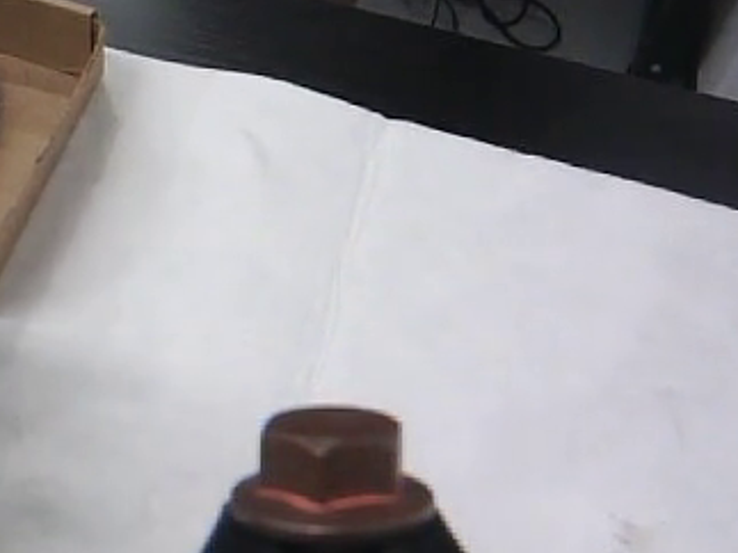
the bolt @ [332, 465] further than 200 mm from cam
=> no
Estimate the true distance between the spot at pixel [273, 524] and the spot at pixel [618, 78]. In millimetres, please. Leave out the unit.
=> 538
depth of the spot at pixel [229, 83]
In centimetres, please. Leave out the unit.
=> 56.6
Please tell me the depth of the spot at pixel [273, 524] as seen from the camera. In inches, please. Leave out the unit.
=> 4.2
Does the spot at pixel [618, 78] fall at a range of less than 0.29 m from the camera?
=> no
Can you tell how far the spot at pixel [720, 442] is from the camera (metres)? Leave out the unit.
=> 0.490
